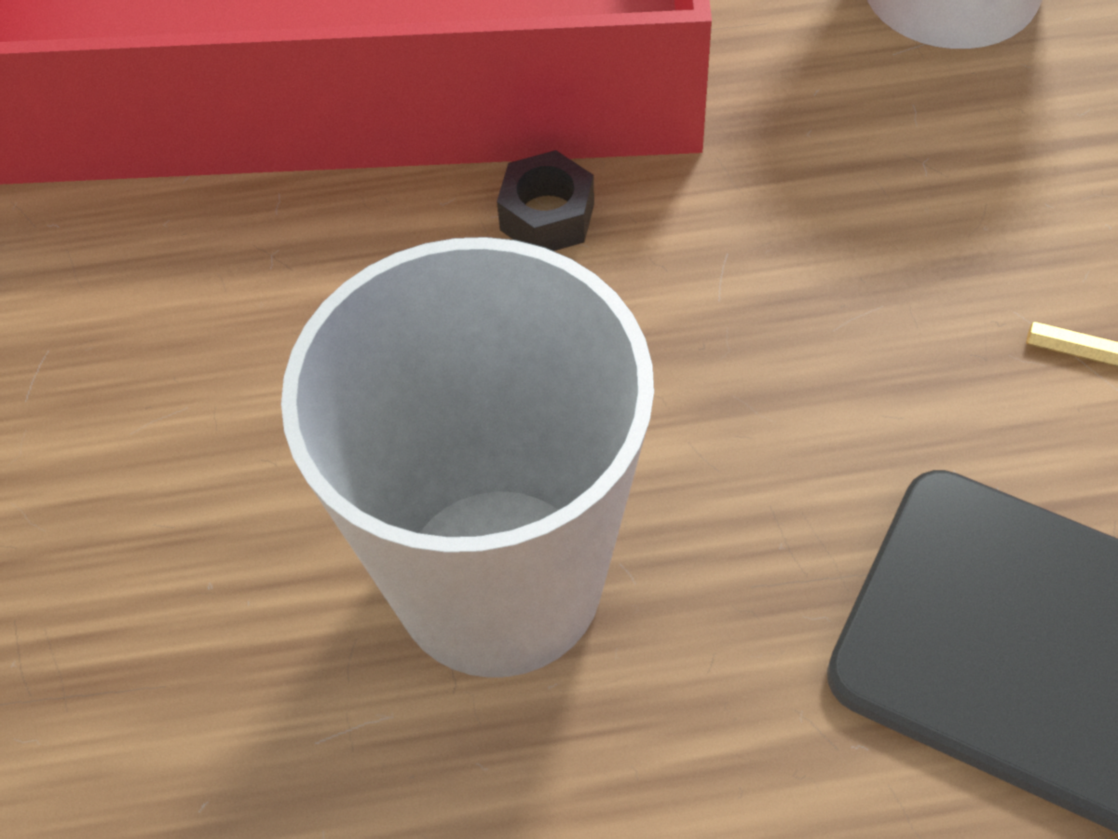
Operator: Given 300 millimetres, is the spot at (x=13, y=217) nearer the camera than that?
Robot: No.
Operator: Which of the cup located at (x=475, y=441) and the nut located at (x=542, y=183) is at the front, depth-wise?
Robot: The cup.
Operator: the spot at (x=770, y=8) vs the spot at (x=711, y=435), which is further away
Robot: The spot at (x=770, y=8).
